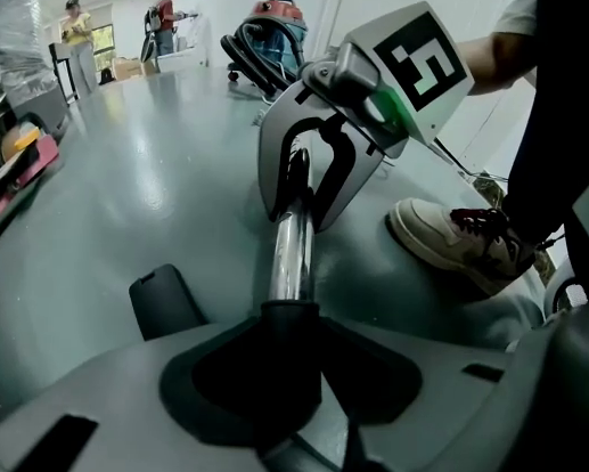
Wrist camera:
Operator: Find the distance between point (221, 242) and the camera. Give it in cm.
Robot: 17.6 cm.
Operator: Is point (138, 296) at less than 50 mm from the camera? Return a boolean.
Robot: False
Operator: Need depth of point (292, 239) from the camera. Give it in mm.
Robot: 124 mm.
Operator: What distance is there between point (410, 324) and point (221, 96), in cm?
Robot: 80.4 cm.
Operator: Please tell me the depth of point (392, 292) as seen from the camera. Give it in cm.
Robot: 18.5 cm.
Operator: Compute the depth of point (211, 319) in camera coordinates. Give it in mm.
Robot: 130 mm.
